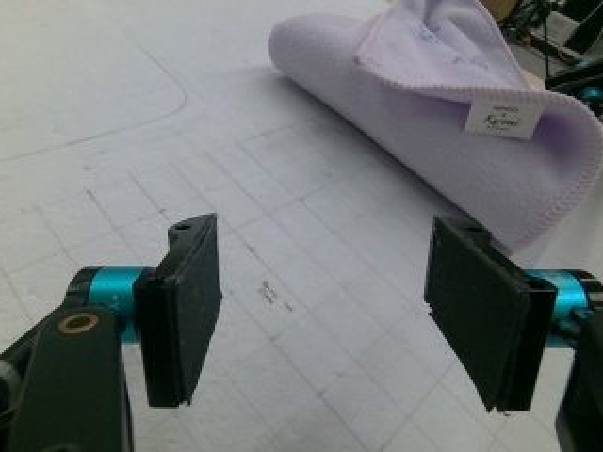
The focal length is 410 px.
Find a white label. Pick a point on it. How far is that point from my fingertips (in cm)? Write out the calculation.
Where the fingertips would meet: at (319, 253), depth ≈ 11.4 cm
White label: at (505, 119), depth ≈ 18.2 cm
Ahead = object depth - fingertip depth = 18.2 - 11.4 = 6.8 cm
Right of the fingertips ≈ 8.9 cm
Down from the fingertips ≈ -5.5 cm
Total distance = √(ahead² + right² + down²) = √(6.8² + 8.9² + (-5.5)²) = 12.5 cm
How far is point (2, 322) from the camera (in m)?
0.124
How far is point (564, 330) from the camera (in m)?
0.072
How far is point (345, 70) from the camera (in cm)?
22.7
